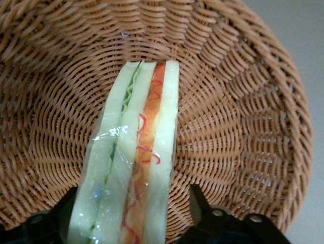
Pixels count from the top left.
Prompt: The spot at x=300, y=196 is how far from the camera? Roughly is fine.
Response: about 157 mm

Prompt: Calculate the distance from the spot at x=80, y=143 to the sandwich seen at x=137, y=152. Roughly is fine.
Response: about 103 mm

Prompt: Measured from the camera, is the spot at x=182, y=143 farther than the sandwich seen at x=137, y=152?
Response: yes

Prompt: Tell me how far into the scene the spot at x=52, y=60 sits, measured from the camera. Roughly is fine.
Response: about 175 mm

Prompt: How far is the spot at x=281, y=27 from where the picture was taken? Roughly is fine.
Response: about 183 mm

